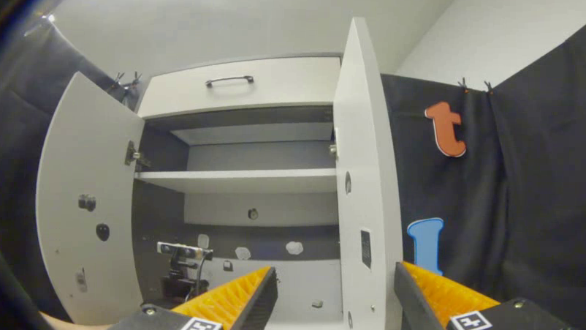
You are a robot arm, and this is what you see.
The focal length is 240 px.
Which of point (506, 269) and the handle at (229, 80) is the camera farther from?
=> Point (506, 269)
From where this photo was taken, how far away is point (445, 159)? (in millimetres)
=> 791 millimetres
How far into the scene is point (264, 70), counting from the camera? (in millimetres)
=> 512 millimetres
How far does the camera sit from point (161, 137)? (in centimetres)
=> 57.4 centimetres
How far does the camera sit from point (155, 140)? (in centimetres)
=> 54.6 centimetres
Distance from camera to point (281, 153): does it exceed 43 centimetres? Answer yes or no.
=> Yes
